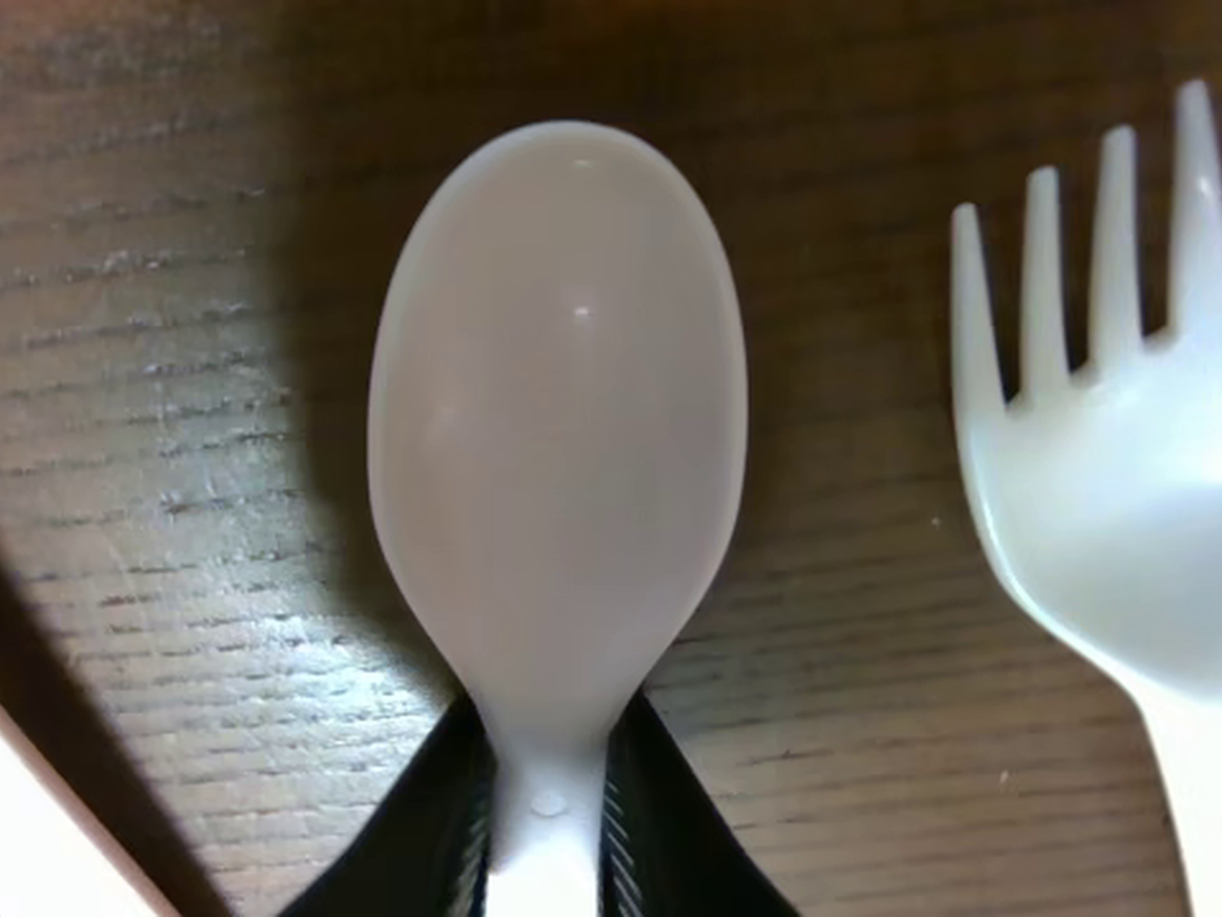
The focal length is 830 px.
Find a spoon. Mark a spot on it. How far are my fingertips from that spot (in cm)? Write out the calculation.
Where the fingertips would meet: pixel (540, 758), depth ≈ 9.5 cm
Spoon: pixel (558, 385), depth ≈ 7.4 cm
Forward = object depth − fingertip depth = 7.4 − 9.5 = -2.1 cm
Right of the fingertips ≈ 0.2 cm
Down from the fingertips ≈ -4.1 cm
Total distance = √(forward² + right² + down²) = √((-2.1)² + 0.2² + (-4.1)²) = 4.6 cm
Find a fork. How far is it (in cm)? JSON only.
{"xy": [1118, 467], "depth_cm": 7.8}
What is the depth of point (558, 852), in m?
0.095
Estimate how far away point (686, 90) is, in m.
0.067
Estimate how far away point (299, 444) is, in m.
0.081
